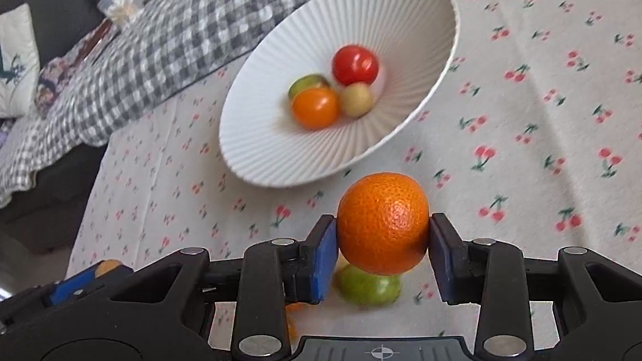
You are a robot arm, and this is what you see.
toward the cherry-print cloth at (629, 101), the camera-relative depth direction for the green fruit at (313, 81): closer
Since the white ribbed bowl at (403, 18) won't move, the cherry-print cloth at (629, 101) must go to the left in the image to meet it.
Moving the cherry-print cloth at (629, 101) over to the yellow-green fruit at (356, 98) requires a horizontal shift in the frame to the left.
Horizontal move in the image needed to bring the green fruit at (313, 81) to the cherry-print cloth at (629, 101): right.
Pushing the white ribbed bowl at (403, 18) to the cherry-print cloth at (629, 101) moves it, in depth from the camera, closer
